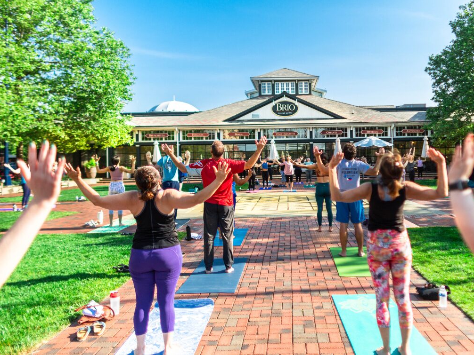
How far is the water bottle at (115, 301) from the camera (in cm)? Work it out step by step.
Endpoints: (114, 290), (115, 315)
Physical size: about 31.6 cm
Size in pixels = sqrt((115 - 114)^2 + (315 - 290)^2) = 25 px
Focal length: about 360 px
Distance = focal length * physical size / size in pixels = 360 * 31.6 / 25 = 455.0 cm
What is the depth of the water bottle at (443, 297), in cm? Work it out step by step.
Endpoints: (443, 285), (443, 309)
Physical size: about 31.1 cm
Size in pixels = 309 - 285 = 24 px
Distance = focal length * physical size / size in pixels = 360 * 31.1 / 24 = 466.5 cm
